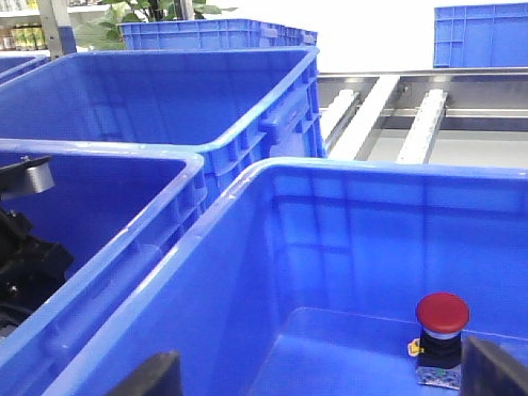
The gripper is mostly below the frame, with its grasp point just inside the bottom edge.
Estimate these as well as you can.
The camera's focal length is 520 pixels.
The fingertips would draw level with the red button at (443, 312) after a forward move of 23 cm.
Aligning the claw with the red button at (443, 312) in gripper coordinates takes 9 cm to the right and 11 cm down.
